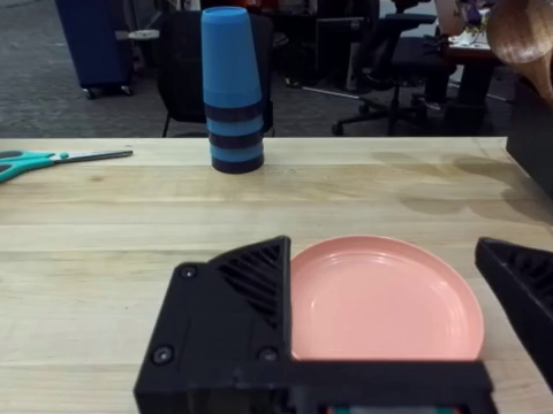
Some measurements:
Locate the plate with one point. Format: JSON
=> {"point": [384, 296]}
